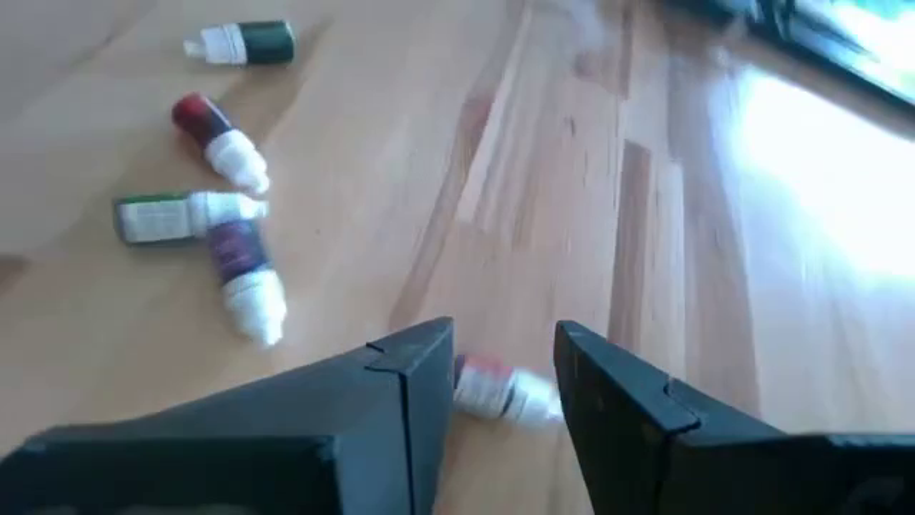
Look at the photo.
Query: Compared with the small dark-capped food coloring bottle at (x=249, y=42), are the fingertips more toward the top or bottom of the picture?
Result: The fingertips are nearer the bottom of the picture than the small dark-capped food coloring bottle at (x=249, y=42).
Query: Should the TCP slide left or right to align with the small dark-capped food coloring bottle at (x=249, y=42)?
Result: Going by the photo, left.
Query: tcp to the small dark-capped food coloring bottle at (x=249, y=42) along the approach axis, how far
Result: It's 14.5 centimeters.
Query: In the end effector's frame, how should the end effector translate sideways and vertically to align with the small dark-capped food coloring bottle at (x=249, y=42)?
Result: Move 11.4 centimeters to the left and 7.5 centimeters up.
